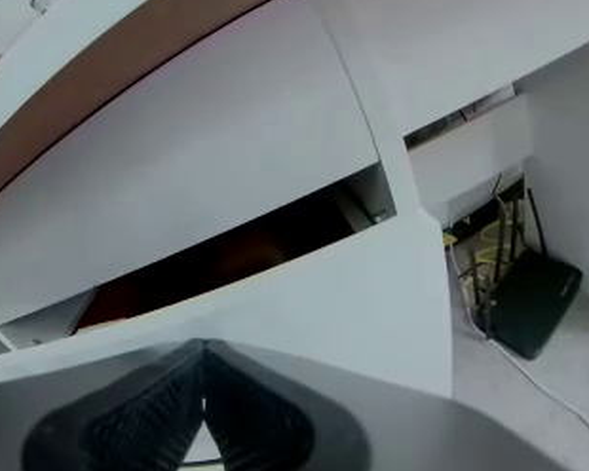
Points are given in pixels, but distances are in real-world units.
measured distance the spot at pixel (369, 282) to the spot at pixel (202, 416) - 8.5 cm
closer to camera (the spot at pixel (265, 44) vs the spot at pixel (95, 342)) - The spot at pixel (265, 44)
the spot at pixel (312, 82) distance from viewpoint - 10.5 cm
